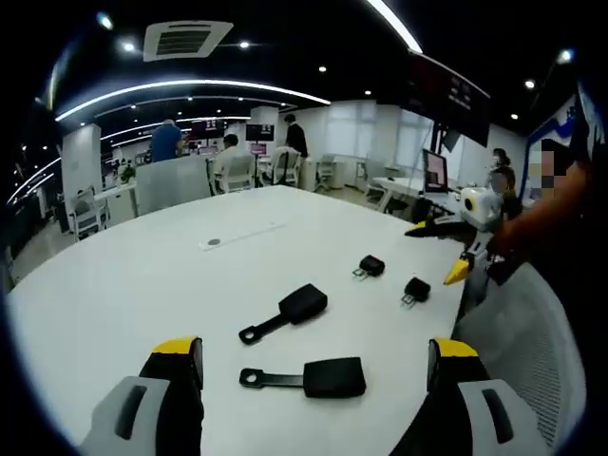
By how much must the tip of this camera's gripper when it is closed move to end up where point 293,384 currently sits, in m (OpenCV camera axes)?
(-0.028, 0.115, 0.086)

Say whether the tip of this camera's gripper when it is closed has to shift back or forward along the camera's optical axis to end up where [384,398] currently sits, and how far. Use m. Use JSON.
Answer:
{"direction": "forward", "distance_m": 0.069}

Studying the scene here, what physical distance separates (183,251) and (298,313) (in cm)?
36.7

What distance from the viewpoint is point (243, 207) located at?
785 millimetres

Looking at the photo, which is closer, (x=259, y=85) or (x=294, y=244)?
(x=294, y=244)

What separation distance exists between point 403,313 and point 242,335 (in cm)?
27.5

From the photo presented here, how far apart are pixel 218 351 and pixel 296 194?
2.910ft

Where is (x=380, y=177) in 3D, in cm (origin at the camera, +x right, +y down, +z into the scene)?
(91.9, -89.7, 254.1)

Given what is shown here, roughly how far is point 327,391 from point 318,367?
0.111 ft

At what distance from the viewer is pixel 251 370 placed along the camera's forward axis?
21.2cm

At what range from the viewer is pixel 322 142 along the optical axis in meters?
5.408

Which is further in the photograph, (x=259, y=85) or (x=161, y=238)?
(x=259, y=85)

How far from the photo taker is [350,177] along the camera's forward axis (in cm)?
498.8

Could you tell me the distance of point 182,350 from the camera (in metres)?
0.070

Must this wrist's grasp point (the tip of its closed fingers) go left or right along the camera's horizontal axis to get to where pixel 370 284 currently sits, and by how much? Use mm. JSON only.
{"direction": "right", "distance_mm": 113}

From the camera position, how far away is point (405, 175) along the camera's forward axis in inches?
152.20

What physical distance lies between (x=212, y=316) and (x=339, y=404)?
0.234 metres

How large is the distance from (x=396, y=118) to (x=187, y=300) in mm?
5096

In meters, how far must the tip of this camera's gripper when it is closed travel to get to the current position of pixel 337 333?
0.189

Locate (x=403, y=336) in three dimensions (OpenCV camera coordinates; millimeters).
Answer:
(145, 151, 275)

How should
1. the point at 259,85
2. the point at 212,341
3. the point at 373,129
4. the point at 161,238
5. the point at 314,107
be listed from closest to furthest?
the point at 212,341 → the point at 161,238 → the point at 259,85 → the point at 373,129 → the point at 314,107

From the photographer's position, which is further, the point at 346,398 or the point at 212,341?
the point at 212,341

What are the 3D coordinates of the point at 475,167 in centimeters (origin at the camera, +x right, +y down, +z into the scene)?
(301.4, -139.7, 263.5)

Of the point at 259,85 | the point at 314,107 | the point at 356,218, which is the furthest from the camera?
the point at 314,107

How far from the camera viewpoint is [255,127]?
3.157m

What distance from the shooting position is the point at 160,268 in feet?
1.225

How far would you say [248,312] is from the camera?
1.012 ft
